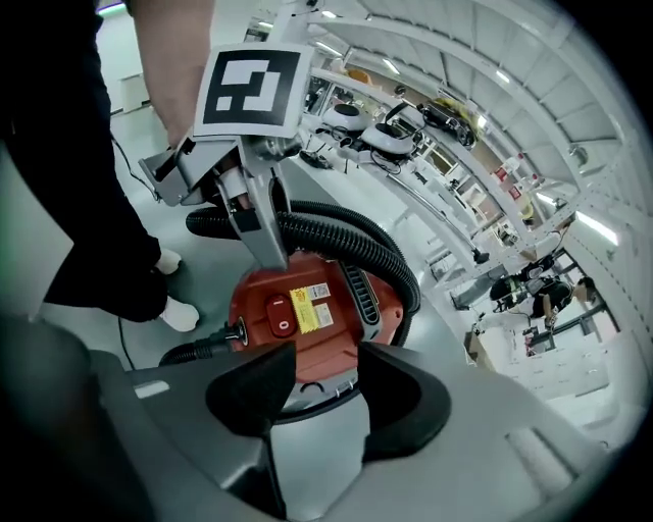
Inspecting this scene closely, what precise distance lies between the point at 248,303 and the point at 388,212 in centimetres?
171.1

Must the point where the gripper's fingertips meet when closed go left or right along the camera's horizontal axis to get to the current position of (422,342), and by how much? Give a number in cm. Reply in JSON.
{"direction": "right", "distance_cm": 57.5}

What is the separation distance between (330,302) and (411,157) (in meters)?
1.148

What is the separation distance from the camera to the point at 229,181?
9.2 cm

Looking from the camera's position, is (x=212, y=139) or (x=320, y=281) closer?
(x=212, y=139)

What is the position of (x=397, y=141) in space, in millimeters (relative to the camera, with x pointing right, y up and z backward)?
(414, 735, -721)

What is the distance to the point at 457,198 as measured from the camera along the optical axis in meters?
1.093

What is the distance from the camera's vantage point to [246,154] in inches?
3.07

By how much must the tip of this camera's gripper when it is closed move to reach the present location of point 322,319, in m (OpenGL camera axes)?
(0.001, -0.019, -0.092)

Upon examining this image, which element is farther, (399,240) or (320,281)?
(399,240)

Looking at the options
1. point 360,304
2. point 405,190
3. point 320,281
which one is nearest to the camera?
point 360,304

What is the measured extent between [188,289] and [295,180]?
95.4 centimetres

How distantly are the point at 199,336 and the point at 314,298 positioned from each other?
1.755 ft

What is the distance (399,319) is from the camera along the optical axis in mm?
233

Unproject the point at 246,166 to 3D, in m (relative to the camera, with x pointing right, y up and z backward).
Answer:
(-0.050, 0.062, -0.080)

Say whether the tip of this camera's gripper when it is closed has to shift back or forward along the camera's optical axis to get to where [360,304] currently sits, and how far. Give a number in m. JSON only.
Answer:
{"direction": "forward", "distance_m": 0.082}

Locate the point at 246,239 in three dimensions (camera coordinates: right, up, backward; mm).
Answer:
(-61, 20, -109)

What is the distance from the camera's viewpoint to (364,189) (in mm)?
1652

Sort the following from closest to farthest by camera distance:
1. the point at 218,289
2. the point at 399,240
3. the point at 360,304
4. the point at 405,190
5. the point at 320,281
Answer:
the point at 360,304
the point at 320,281
the point at 218,289
the point at 405,190
the point at 399,240

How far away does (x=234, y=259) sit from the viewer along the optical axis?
61.9 cm

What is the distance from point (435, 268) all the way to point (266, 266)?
174.9 cm

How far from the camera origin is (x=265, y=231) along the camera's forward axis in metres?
0.107

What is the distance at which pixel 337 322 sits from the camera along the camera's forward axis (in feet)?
0.660

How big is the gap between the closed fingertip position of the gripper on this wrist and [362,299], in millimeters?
101

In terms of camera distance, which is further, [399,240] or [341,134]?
[399,240]

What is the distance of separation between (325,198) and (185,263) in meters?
0.935

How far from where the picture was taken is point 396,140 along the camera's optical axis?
71.6 centimetres
